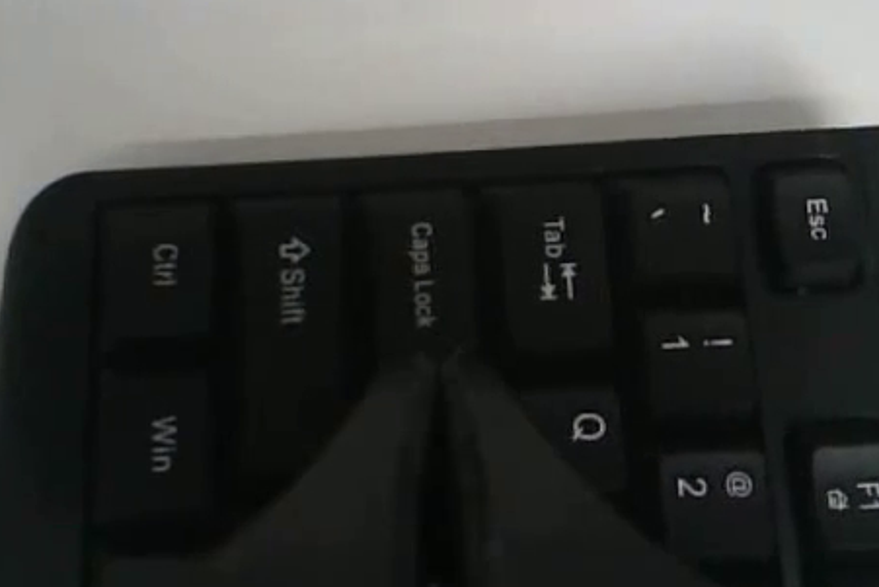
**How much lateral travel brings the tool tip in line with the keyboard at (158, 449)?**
Left 4 cm

